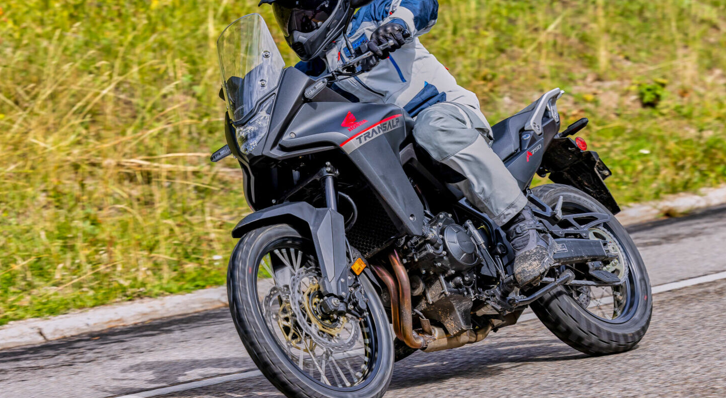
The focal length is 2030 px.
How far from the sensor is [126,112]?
1985 centimetres

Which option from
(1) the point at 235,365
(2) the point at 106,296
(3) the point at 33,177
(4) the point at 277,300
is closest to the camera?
(4) the point at 277,300

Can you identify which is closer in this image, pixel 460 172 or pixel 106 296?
pixel 460 172

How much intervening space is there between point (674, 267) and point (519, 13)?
36.0 ft

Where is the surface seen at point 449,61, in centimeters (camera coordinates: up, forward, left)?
(154, 2280, -97)

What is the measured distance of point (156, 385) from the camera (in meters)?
10.8

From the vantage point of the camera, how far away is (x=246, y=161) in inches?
335

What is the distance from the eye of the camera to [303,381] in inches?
324

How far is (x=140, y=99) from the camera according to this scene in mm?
19862

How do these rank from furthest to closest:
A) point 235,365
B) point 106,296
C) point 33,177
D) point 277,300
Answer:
point 33,177 > point 106,296 > point 235,365 > point 277,300

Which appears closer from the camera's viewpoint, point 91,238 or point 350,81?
point 350,81

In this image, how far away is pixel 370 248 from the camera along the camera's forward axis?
9128 mm

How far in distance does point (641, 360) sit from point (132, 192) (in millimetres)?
8608

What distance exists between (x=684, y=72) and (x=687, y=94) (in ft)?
1.97

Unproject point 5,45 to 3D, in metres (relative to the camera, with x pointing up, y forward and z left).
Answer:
(1.52, 20.19, 3.54)

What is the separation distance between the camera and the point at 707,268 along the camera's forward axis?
14074mm

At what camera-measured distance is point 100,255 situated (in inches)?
623

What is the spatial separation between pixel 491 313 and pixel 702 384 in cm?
135

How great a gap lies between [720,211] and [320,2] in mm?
9543

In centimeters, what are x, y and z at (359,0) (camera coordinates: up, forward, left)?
(81, 831, 1)

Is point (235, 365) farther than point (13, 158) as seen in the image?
No

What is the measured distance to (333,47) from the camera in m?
9.38

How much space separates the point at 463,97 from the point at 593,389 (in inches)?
66.2
